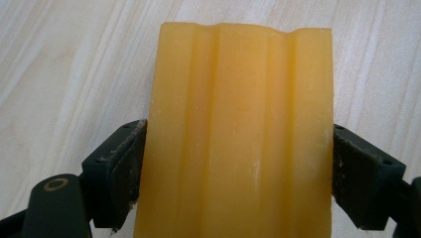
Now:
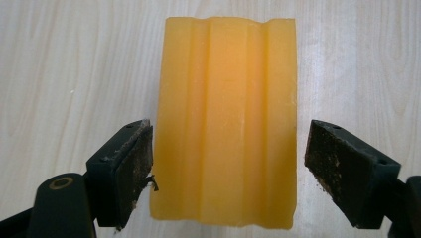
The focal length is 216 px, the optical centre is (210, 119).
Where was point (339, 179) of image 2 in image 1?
on the gripper
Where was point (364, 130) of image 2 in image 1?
out of view
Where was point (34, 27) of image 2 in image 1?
out of view
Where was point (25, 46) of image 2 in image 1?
out of view
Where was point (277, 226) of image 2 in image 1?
out of view
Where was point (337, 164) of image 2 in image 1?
on the gripper
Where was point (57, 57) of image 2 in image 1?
out of view
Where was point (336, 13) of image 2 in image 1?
out of view
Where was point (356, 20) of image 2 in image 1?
out of view
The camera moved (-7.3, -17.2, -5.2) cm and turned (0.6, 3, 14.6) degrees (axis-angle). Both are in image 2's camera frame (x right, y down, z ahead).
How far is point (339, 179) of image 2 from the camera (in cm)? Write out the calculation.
Same point in image 1: it moves with the camera, so can't triangulate
Estimated depth ≈ 7.8 cm
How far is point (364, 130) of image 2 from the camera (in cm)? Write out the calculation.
Same point in image 1: out of view, so can't triangulate
Estimated depth ≈ 18.7 cm
